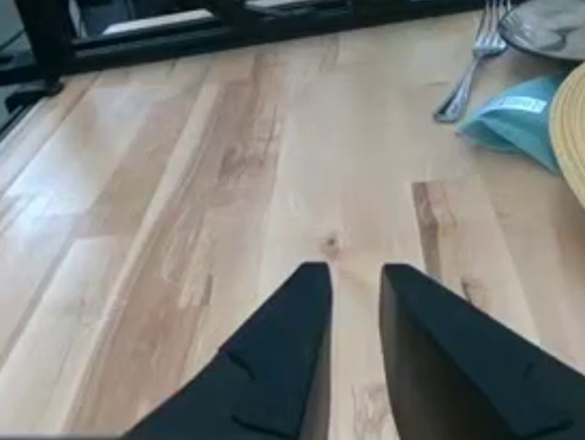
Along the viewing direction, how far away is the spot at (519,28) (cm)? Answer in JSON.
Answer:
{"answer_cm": 60.0}
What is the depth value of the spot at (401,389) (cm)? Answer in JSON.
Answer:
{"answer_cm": 9.2}
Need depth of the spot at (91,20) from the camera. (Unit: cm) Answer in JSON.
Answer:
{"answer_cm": 281.0}
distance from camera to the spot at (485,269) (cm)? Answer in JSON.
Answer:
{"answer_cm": 35.6}
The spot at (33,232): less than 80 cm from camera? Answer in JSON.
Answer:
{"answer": true}
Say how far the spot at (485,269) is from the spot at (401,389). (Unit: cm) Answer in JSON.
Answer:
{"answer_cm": 27.7}
